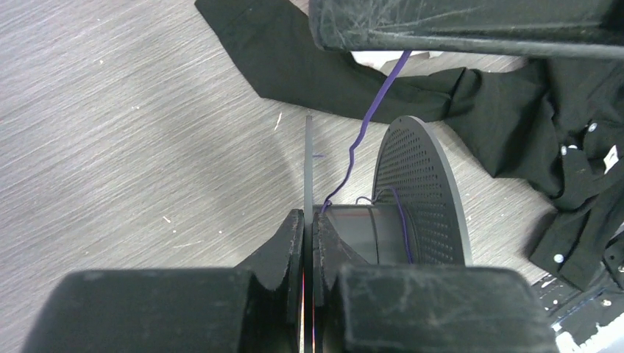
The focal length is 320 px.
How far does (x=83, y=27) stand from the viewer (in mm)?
394

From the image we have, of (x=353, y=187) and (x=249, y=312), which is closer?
(x=249, y=312)

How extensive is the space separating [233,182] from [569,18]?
0.372 meters

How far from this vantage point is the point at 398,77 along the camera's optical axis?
407 millimetres

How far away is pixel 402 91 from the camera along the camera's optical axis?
0.403m

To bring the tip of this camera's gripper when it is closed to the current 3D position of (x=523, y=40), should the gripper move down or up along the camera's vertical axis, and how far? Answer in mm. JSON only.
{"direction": "up", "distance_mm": 49}

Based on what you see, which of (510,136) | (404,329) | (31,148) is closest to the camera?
(404,329)

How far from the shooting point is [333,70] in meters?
0.404

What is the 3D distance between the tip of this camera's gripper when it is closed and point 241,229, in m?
0.274

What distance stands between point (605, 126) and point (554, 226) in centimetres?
15.3

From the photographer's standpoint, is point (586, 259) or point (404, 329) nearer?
point (404, 329)

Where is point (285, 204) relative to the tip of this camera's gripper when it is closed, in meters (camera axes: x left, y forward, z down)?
(0.031, 0.263, 0.016)

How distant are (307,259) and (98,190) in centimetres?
38.0

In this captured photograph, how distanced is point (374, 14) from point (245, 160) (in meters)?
0.359

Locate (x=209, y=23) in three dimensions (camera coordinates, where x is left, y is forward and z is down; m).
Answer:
(0.132, 0.408, -0.200)

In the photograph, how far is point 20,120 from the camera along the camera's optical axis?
0.381 m

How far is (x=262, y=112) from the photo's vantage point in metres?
0.414

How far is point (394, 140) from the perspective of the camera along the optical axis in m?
0.210

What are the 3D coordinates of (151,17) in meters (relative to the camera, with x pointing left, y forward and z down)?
(0.206, 0.403, -0.207)

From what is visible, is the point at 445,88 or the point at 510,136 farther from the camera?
the point at 510,136

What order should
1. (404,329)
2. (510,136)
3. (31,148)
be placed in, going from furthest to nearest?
(510,136), (31,148), (404,329)

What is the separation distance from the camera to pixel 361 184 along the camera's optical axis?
0.425 meters

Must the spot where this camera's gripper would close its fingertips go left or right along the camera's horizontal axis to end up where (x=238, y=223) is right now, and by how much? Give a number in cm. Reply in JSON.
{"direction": "left", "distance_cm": 9.2}

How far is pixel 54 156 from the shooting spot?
0.383 m

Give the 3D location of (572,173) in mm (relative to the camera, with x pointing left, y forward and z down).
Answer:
(-344, 415, -6)

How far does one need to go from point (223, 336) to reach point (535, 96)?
52.7 centimetres

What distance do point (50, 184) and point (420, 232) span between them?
0.431 meters
